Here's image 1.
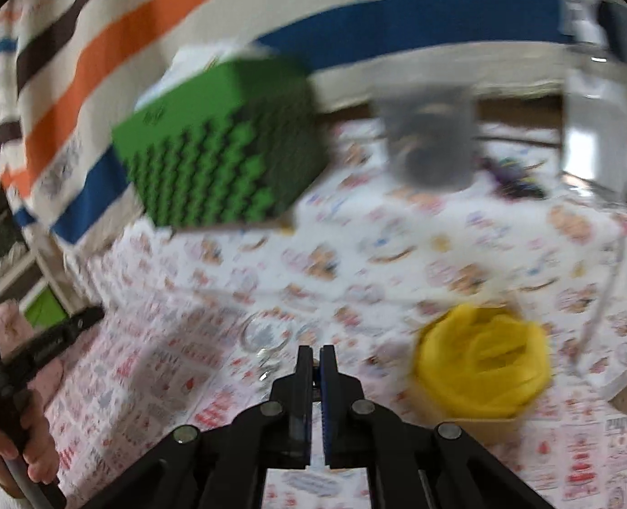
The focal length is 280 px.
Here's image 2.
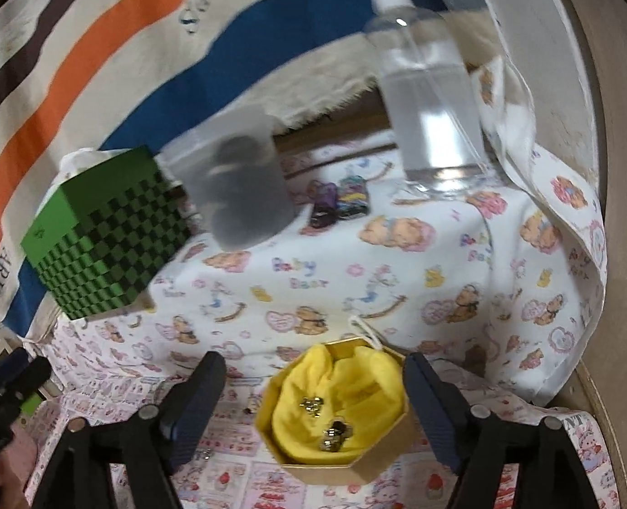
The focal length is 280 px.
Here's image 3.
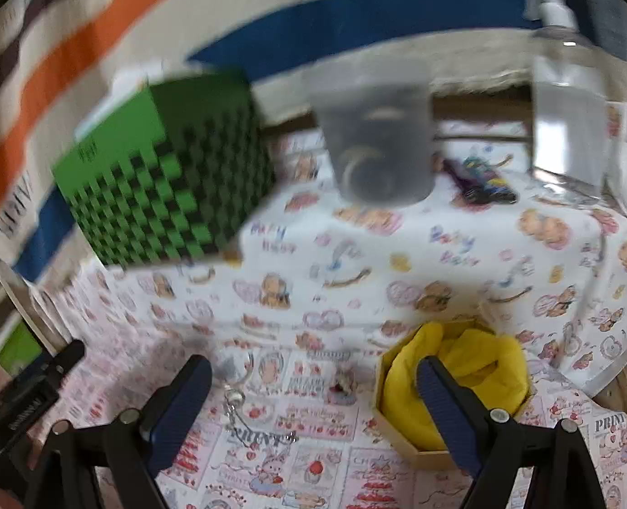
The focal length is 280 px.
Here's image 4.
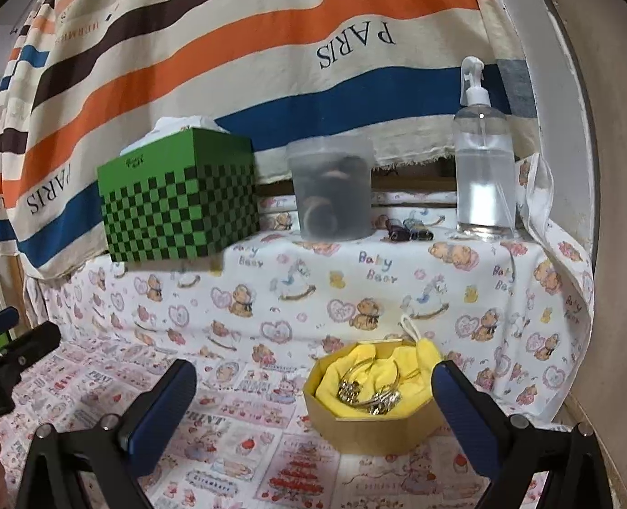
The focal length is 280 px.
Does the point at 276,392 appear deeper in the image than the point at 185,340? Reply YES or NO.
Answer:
NO
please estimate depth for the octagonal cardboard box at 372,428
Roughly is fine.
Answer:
6 in
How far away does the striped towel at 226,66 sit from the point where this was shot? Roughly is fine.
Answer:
12 in
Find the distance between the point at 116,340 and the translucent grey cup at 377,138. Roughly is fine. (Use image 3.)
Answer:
19 in
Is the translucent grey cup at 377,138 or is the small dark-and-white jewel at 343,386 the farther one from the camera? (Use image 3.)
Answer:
The small dark-and-white jewel
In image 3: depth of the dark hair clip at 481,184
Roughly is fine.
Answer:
7 in
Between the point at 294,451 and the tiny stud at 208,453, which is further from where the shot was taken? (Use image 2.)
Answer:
The tiny stud at 208,453
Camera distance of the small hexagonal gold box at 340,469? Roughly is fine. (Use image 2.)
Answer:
5 in
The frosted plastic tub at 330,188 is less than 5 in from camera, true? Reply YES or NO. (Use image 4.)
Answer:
NO
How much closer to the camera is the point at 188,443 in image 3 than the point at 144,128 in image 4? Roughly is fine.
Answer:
6 in
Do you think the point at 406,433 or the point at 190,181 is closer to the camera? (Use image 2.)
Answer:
The point at 406,433
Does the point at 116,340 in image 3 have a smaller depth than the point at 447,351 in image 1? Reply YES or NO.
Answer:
NO
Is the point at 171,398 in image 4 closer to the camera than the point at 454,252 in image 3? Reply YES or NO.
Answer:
YES
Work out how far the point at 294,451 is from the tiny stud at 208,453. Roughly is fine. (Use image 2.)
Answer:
5 in
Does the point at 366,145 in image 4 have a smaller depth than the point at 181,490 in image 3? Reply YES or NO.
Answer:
NO
